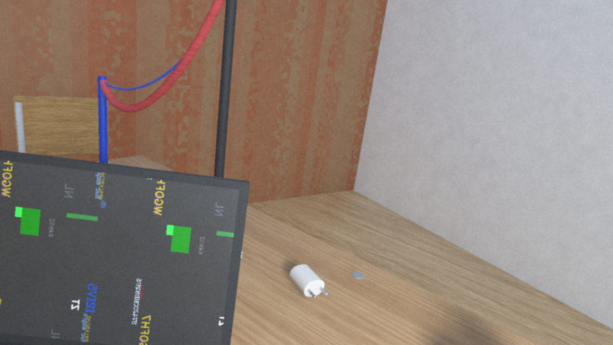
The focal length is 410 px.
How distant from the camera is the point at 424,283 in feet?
8.144

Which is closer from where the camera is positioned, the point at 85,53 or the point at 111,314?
the point at 111,314

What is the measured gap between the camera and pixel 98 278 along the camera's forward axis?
409mm

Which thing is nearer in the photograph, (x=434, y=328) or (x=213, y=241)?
(x=213, y=241)

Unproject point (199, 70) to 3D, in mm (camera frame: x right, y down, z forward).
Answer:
(-707, -675, 2707)

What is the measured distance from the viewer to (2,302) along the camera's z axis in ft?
1.338

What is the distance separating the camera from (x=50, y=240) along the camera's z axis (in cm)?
40.5

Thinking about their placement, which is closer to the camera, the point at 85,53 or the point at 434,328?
the point at 434,328

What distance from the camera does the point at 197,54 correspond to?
2.666 metres

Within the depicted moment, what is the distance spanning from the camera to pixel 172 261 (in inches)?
16.17

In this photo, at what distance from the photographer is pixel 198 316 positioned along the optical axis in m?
0.415

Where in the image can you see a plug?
[307,280]

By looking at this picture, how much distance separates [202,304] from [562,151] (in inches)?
102.17

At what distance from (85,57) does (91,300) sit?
2297mm

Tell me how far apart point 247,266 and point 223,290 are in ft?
0.698

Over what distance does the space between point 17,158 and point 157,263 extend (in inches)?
6.66

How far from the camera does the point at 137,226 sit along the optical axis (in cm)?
40.7

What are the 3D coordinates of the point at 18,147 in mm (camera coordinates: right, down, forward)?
(-1440, -125, 2052)
